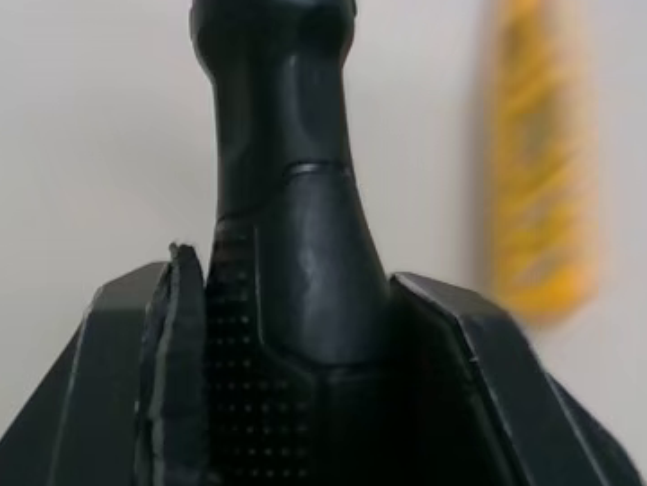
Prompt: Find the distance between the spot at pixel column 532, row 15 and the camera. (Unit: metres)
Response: 0.191

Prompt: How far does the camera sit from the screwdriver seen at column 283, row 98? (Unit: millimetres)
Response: 86

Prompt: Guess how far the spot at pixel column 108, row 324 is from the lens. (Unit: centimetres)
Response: 6.5

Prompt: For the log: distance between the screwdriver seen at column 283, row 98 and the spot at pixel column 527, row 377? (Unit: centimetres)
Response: 4.3

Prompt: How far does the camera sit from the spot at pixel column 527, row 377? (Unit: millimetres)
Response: 65

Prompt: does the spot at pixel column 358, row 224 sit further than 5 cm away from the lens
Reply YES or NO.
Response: YES.

